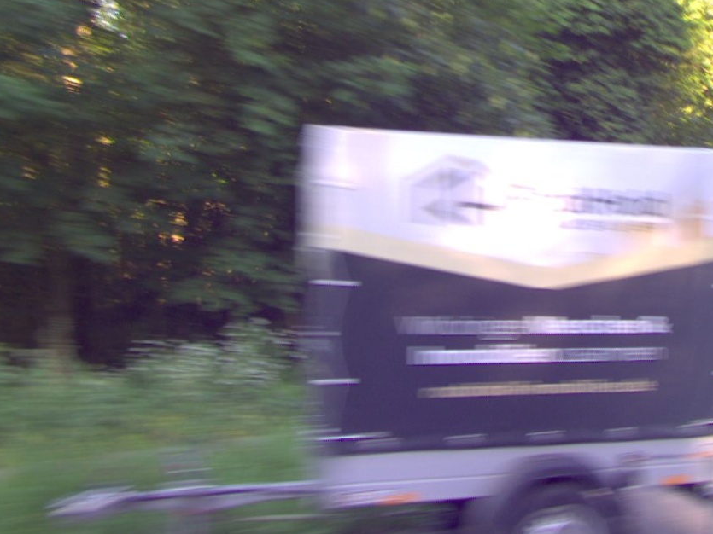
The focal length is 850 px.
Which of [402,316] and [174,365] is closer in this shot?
[402,316]

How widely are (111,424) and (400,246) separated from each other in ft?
17.9

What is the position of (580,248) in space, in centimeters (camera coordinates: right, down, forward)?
(110, -9, 407)

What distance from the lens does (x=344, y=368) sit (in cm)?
390

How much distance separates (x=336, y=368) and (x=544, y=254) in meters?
1.12

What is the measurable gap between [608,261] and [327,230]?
1.39m

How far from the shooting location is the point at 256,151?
389 inches

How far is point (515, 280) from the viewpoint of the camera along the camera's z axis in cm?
402

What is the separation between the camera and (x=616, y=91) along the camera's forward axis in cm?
1278

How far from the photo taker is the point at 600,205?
4088 millimetres

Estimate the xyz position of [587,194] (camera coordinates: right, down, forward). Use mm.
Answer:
(1129, -344, 4038)

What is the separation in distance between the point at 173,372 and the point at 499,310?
285 centimetres

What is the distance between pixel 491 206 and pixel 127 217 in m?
6.40

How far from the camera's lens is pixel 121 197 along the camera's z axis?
964cm

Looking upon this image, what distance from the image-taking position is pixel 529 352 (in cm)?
399

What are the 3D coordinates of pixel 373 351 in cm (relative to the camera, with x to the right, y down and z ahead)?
(9, 37, 390)

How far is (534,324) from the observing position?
13.1 ft

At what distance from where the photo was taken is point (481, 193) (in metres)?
4.03

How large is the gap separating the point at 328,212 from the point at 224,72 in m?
5.85

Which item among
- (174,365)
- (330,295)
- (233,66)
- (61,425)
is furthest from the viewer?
(233,66)

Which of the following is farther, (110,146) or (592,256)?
(110,146)

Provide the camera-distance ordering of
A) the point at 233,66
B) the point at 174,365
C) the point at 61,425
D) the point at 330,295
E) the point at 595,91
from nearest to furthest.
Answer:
1. the point at 330,295
2. the point at 174,365
3. the point at 61,425
4. the point at 233,66
5. the point at 595,91

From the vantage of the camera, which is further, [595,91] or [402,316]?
[595,91]
